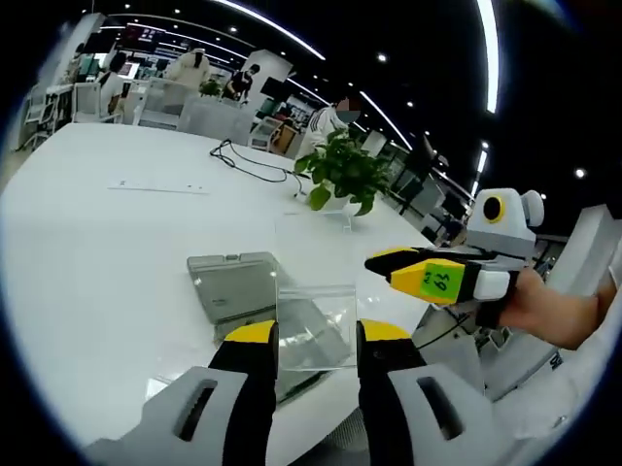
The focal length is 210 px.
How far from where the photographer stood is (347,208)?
100.4 centimetres

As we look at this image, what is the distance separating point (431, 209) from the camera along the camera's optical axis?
16.507ft

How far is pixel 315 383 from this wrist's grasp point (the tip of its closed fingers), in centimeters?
19.2

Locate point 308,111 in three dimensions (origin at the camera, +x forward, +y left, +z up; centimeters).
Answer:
(478.7, 18.5, 322.7)

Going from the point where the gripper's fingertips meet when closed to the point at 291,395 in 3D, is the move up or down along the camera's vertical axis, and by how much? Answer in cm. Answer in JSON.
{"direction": "down", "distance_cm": 14.2}

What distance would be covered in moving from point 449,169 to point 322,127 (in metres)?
4.901

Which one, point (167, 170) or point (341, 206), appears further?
point (341, 206)

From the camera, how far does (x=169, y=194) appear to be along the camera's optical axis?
0.388m

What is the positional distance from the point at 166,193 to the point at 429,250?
51.8 centimetres

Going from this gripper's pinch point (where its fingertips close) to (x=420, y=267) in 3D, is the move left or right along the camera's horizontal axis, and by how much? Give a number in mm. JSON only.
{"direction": "right", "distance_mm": 59}

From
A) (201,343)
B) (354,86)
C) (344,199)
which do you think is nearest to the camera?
(201,343)

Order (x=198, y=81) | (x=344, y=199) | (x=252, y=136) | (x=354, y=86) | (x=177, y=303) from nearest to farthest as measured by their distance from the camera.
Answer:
(x=177, y=303)
(x=344, y=199)
(x=198, y=81)
(x=252, y=136)
(x=354, y=86)

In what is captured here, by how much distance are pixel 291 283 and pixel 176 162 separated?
0.625 m

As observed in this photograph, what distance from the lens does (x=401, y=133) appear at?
4824 millimetres

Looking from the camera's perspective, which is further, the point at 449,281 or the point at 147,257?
the point at 147,257

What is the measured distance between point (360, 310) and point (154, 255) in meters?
0.413

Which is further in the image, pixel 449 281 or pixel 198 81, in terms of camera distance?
pixel 198 81

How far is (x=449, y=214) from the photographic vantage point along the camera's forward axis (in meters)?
4.327

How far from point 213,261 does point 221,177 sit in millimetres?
401

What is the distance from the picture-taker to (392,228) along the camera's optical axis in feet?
3.865

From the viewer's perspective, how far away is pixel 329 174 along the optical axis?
660 millimetres

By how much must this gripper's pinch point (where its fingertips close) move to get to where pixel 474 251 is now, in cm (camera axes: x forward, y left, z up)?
(3.7, -15.0, 3.9)

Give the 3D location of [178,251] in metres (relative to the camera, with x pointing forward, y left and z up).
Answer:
(0.291, 0.233, -0.034)

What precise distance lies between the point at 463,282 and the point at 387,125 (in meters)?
6.035

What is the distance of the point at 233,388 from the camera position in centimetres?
4.7

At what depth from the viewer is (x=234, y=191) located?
56.2cm

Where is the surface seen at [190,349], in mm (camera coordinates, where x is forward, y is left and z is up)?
(185, 152, -143)
